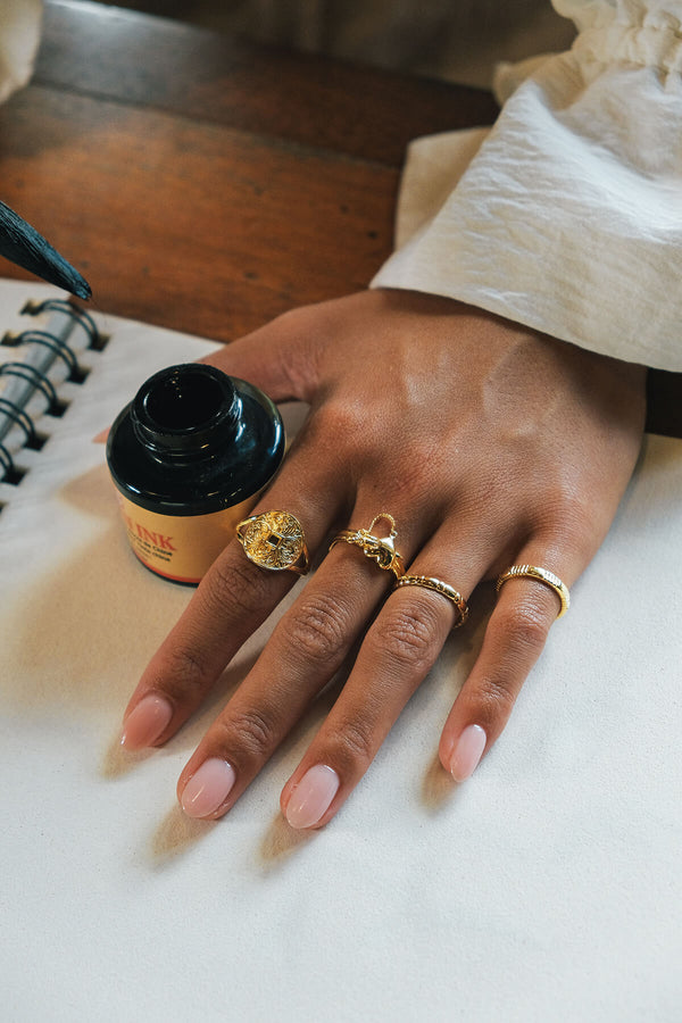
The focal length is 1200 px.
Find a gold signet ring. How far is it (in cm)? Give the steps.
Location: (274, 541)
Edges: (240, 522), (309, 563)
Apparent size = √((309 − 240)² + (563 − 522)²) = 80 px
Actual size ≈ 2.1 cm
Depth = focal length × actual size / apparent size = 1200 × 2.1 / 80 = 31.5 cm
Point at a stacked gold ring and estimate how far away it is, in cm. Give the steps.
Location: (440, 590)
Edges: (401, 575), (467, 609)
Apparent size = √((467 − 401)² + (609 − 575)²) = 74 px
Actual size ≈ 2.0 cm
Depth = focal length × actual size / apparent size = 1200 × 2.0 / 74 = 32.4 cm
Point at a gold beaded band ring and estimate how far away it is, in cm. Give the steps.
Location: (539, 577)
Edges: (507, 568), (570, 596)
Apparent size = √((570 − 507)² + (596 − 568)²) = 69 px
Actual size ≈ 1.8 cm
Depth = focal length × actual size / apparent size = 1200 × 1.8 / 69 = 31.3 cm
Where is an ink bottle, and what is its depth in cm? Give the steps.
Location: (191, 465)
Edges: (157, 574), (218, 369)
Apparent size = √((218 − 157)² + (574 − 369)²) = 214 px
Actual size ≈ 5.6 cm
Depth = focal length × actual size / apparent size = 1200 × 5.6 / 214 = 31.4 cm
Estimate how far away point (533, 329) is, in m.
0.356
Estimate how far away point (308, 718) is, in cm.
31.4
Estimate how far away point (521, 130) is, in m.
0.362
